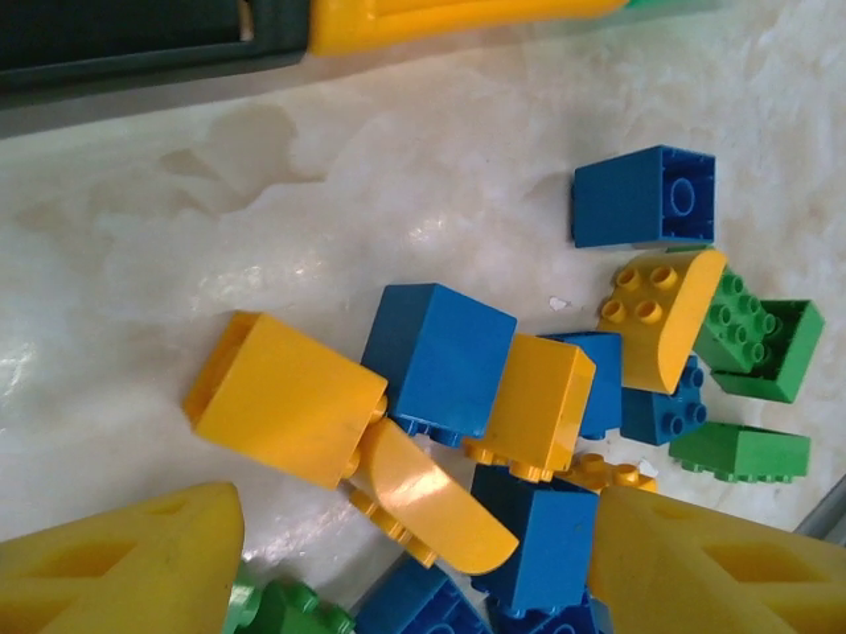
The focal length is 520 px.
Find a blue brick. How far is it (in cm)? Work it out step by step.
Position in the image: (439, 344)
Edge pixels: (411, 433), (455, 292)
Size in pixels = sqrt((455 - 411)^2 + (433 - 292)^2) = 148 px
Real size: about 4.1 cm
Depth = focal length * real size / size in pixels = 520 * 4.1 / 148 = 14.4 cm
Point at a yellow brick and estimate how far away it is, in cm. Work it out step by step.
Position in the image: (274, 396)
Edge pixels: (256, 458), (318, 343)
Size in pixels = sqrt((318 - 256)^2 + (458 - 343)^2) = 131 px
Real size: about 3.1 cm
Depth = focal length * real size / size in pixels = 520 * 3.1 / 131 = 12.3 cm
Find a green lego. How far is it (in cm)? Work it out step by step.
Position in the image: (738, 452)
Edge pixels: (735, 481), (743, 426)
Size in pixels = sqrt((743 - 735)^2 + (481 - 426)^2) = 56 px
Real size: about 2.4 cm
Depth = focal length * real size / size in pixels = 520 * 2.4 / 56 = 22.3 cm
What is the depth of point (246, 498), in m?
0.15
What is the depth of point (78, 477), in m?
0.13
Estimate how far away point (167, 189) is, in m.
0.14
